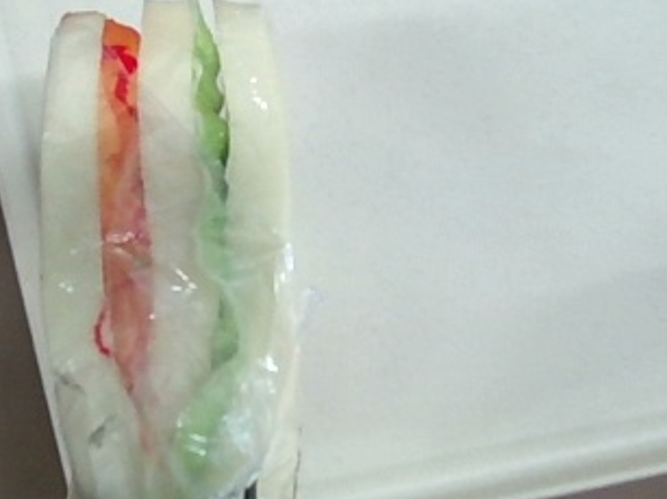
In this image, the depth of the sandwich at <170, 333> is roughly 13 centimeters.
The camera is separated from the surface at <116, 14> by 28 centimeters.
The range from the camera to the surface at <94, 356> is 13 centimeters.
Weighing the surface at <561, 205> against the surface at <192, 126> for camera distance, the nearer is the surface at <192, 126>.
Looking through the camera, the surface at <526, 228> is about 32 centimeters away.
Relative to the camera, the surface at <535, 337> sits at a depth of 33 centimeters.
The distance between the lens and the surface at <476, 241> is 32 centimeters.
